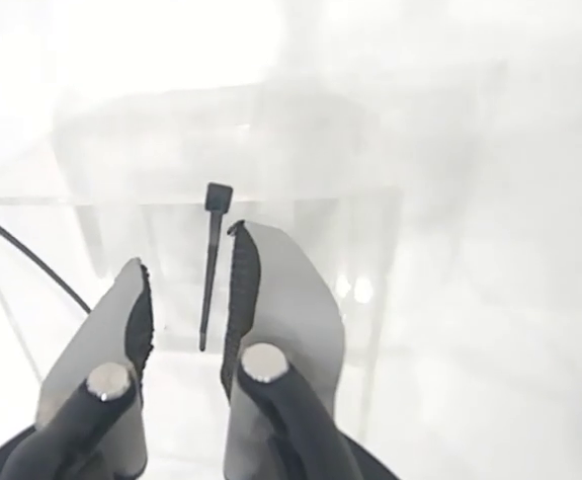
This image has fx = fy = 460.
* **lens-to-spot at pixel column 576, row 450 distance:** 17.5 cm
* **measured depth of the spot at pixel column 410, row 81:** 10.9 cm
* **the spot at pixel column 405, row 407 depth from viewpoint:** 17.2 cm
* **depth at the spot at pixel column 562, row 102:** 11.1 cm
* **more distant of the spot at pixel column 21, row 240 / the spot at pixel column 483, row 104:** the spot at pixel column 21, row 240
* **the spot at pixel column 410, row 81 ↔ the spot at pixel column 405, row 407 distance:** 11.7 cm
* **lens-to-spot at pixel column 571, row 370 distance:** 15.5 cm
